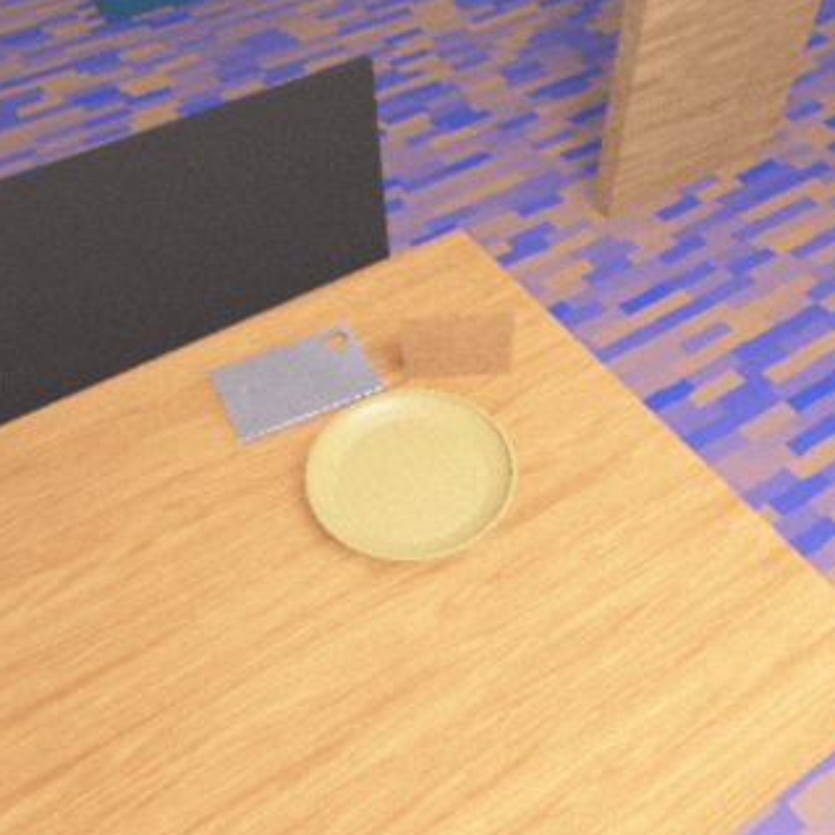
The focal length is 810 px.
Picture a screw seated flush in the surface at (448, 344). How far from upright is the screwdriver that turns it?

~90 deg.

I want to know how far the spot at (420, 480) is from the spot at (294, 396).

~8 inches.

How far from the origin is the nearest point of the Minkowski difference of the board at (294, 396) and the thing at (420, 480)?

~1 inch.

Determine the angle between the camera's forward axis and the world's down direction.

~40 deg.

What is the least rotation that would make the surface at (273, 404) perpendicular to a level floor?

~90 deg.

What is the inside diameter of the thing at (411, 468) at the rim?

~10 inches.

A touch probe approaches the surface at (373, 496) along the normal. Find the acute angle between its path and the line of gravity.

~0 deg.

